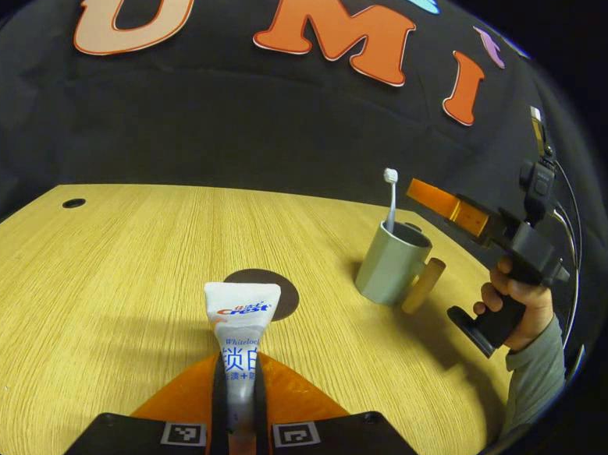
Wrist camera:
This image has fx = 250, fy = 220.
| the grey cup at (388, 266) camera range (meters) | 0.283 |
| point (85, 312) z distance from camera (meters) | 0.159 |
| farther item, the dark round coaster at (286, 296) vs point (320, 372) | dark round coaster at (286, 296) |
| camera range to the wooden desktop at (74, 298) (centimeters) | 16.6 |
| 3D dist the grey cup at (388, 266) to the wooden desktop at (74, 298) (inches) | 14.0 |
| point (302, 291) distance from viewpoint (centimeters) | 28.6 |
